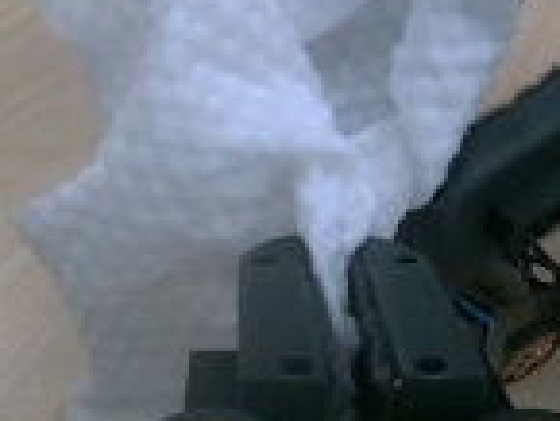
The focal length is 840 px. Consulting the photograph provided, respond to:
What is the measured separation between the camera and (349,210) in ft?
0.308

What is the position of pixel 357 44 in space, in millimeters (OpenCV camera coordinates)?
(10, -22, 113)

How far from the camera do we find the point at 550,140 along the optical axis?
0.381 feet

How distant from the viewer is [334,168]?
0.094 metres

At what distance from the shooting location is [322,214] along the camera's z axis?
0.093 meters

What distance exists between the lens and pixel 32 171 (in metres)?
0.232

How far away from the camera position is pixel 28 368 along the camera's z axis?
195mm

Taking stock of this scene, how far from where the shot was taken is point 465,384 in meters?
0.067

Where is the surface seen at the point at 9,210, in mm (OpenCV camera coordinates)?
(-72, 0, 222)

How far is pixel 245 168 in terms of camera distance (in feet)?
0.313
